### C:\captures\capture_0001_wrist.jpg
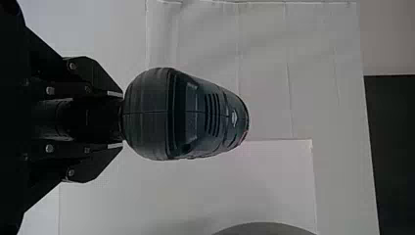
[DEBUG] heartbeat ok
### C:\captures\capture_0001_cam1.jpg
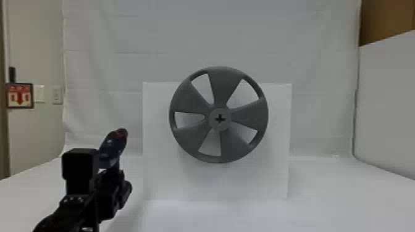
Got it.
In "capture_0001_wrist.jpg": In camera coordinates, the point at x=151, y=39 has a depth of 0.966 meters.
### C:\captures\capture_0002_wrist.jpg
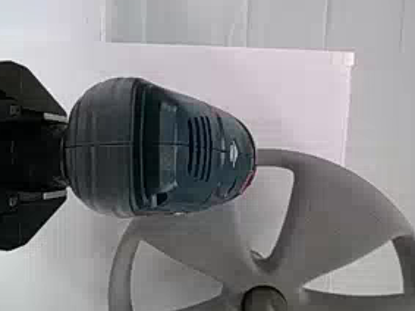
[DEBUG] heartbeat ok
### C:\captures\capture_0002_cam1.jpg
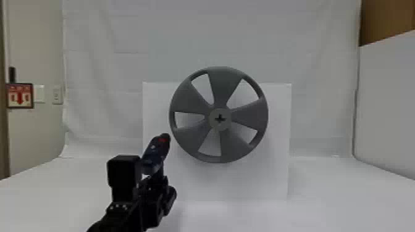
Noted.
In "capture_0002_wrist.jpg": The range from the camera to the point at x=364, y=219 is 0.256 meters.
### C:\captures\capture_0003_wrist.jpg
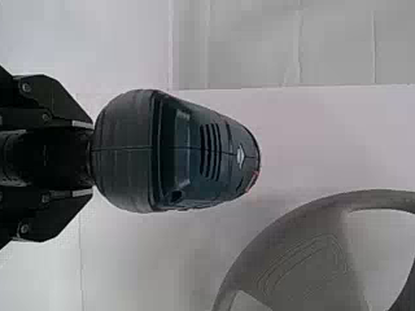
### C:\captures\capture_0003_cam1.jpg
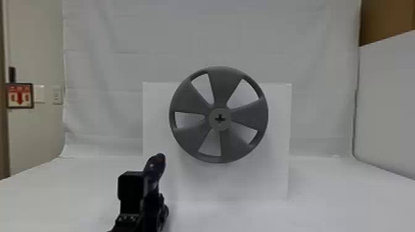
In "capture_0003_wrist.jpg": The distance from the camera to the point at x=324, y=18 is 0.890 meters.
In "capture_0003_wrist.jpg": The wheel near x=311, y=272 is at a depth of 0.208 meters.
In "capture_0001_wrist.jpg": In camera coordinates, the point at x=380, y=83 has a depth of 1.067 meters.
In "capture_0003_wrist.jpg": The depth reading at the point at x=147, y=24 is 0.632 meters.
